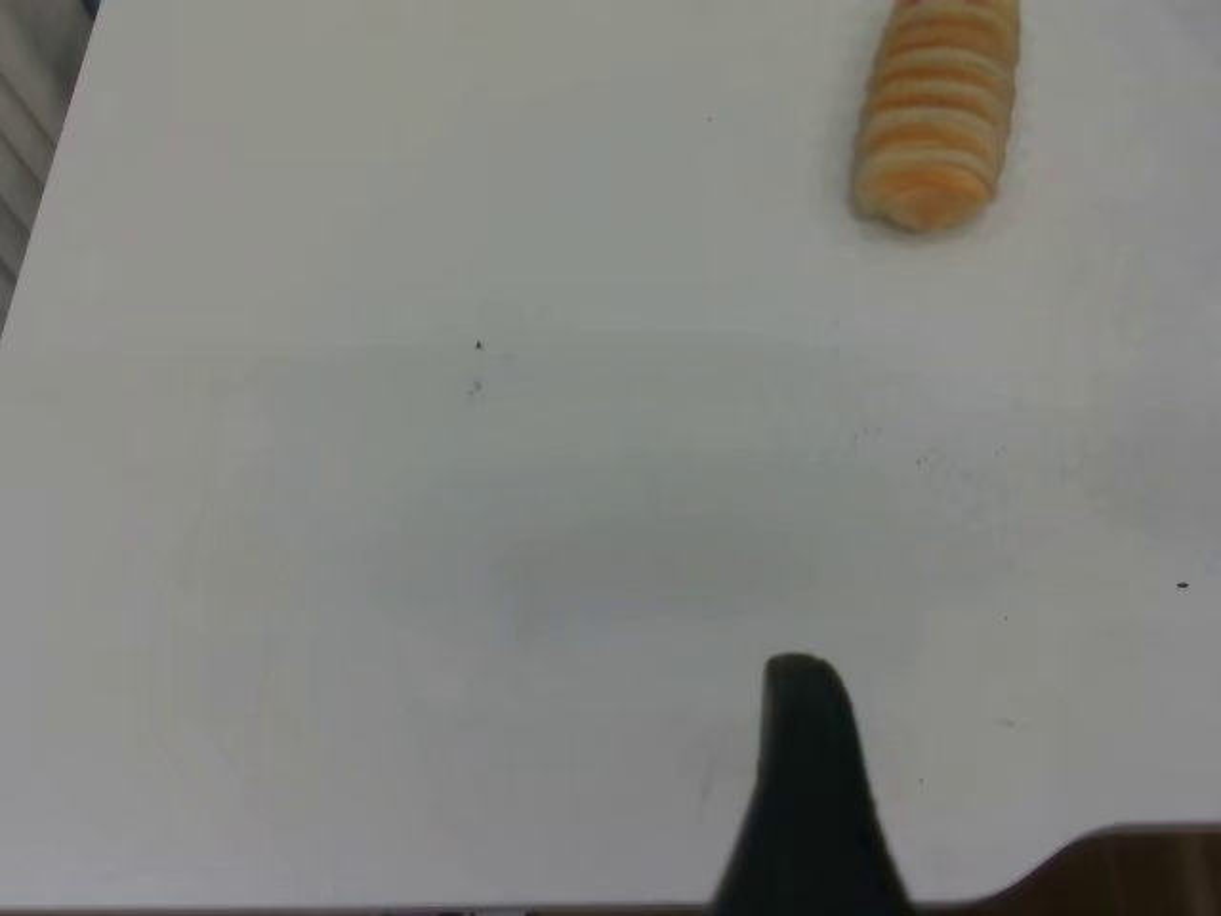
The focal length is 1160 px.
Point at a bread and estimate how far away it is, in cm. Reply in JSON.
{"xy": [939, 105], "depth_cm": 51.1}
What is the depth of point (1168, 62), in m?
0.568
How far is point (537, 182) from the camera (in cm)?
54.6
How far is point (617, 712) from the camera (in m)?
0.430
